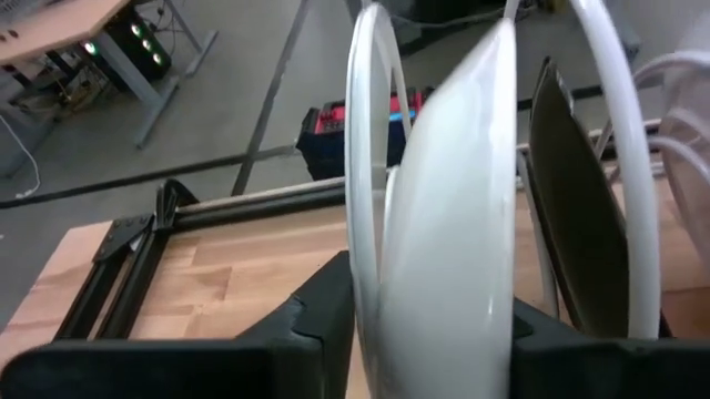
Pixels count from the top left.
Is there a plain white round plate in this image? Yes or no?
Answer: yes
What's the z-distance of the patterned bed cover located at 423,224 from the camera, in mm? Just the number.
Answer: not in view
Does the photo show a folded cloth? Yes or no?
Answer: no
